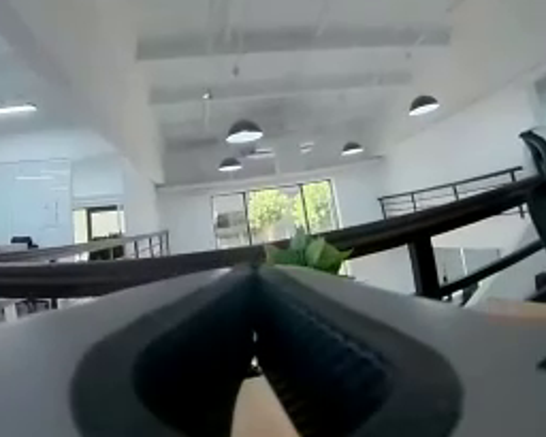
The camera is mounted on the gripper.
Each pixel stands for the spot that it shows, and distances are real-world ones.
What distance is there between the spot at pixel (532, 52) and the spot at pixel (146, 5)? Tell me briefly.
Close to 5.16 metres.
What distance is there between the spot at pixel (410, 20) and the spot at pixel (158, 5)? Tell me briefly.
Close to 3.43 metres.
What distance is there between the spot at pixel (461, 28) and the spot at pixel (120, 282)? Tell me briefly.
Close to 5.55 metres.
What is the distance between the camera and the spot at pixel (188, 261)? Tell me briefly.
It's about 0.74 metres away.
